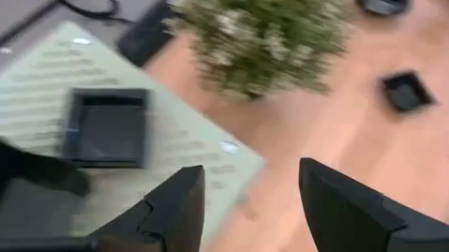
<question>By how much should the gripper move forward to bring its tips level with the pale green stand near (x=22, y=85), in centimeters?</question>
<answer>15.3 centimeters</answer>
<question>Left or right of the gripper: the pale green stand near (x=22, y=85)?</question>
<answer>left</answer>
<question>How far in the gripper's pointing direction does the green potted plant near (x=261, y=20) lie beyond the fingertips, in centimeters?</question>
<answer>18.0 centimeters</answer>
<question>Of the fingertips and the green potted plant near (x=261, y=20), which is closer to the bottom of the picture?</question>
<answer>the fingertips</answer>
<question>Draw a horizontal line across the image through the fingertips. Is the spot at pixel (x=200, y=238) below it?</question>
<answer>yes</answer>
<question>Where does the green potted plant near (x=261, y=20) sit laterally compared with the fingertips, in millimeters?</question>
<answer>right by 24 millimeters</answer>
